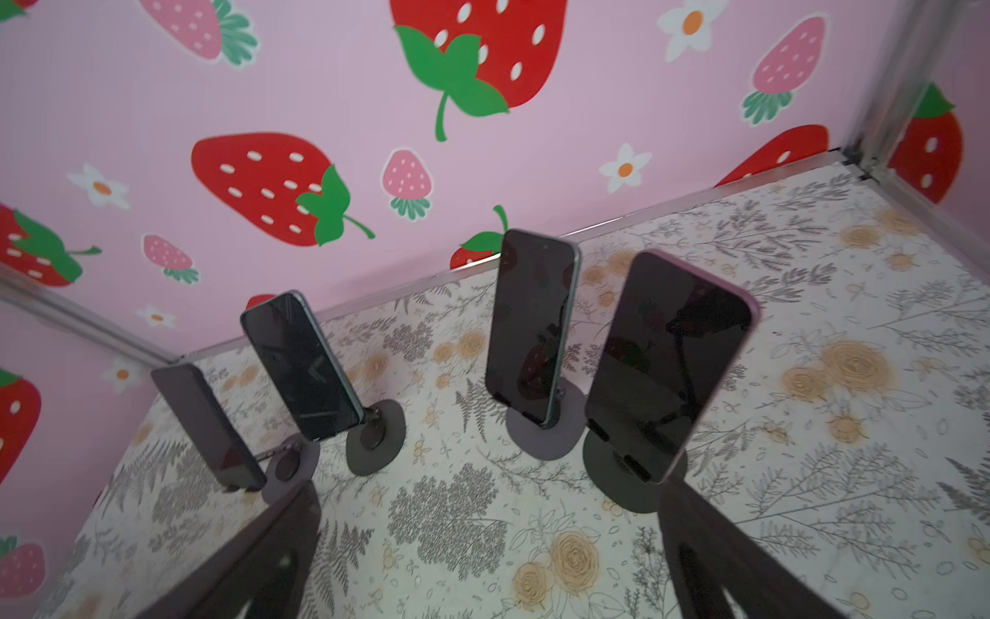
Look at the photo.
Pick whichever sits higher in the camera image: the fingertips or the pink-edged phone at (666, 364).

the pink-edged phone at (666, 364)

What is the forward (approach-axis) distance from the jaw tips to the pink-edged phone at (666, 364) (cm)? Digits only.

11.0

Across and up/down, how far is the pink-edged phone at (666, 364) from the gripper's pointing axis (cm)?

right 11.1 / down 4.0

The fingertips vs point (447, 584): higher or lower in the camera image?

higher

